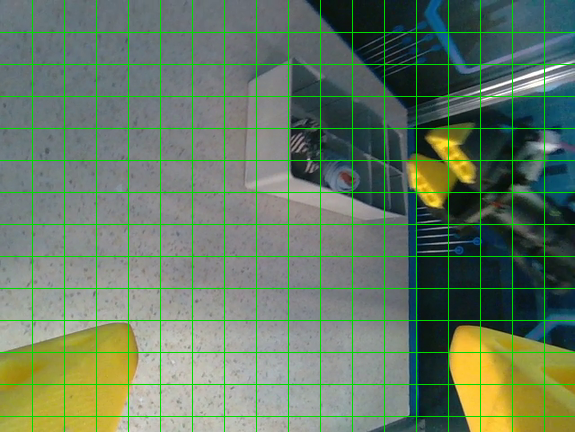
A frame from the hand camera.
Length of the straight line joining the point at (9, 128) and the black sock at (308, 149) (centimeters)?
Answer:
27.3 cm
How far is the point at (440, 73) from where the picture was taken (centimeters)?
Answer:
78.1 cm
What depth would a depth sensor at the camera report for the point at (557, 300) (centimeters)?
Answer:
65.1 cm
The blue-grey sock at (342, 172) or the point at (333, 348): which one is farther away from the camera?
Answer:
the point at (333, 348)
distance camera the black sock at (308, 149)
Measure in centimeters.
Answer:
40.1 cm
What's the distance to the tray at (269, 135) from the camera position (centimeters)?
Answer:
42.1 cm
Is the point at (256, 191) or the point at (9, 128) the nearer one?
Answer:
the point at (9, 128)
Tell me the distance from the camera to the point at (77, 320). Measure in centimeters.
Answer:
28.7 cm
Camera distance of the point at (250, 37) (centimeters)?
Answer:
48.3 cm
